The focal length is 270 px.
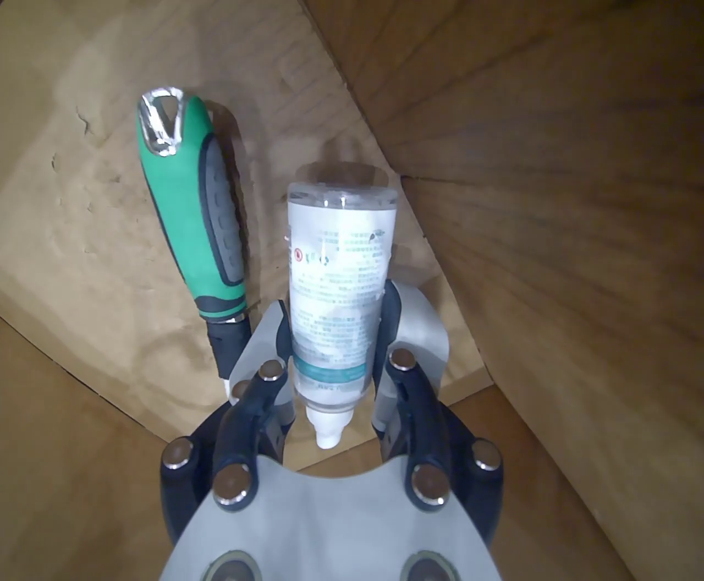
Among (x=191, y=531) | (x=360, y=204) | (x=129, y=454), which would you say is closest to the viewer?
(x=191, y=531)

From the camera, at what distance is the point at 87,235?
0.117 m

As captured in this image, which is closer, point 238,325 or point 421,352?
point 421,352

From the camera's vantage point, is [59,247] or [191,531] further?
[59,247]

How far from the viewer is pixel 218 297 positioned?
0.110m

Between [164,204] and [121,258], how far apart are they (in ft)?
0.188

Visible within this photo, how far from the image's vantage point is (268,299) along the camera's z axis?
0.454 ft

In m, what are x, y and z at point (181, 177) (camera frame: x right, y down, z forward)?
(-0.057, -0.038, 0.087)

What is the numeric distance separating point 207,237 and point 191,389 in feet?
0.375

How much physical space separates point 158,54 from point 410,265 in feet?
0.441

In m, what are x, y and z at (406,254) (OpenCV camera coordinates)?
(0.028, -0.017, 0.132)

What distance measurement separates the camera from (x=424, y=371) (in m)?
0.089

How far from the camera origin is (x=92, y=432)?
149 mm

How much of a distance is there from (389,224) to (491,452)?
0.231 feet

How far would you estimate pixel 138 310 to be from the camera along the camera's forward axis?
0.447ft

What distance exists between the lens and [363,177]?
0.374ft

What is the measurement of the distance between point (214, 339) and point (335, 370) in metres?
0.061

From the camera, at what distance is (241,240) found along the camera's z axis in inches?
4.88

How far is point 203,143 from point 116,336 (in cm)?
12.3

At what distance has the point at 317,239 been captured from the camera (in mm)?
84

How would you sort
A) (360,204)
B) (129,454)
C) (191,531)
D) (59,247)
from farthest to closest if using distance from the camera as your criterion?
1. (129,454)
2. (59,247)
3. (360,204)
4. (191,531)

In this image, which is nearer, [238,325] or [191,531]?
[191,531]

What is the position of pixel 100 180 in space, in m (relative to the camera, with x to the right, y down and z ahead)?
(-0.107, -0.047, 0.107)
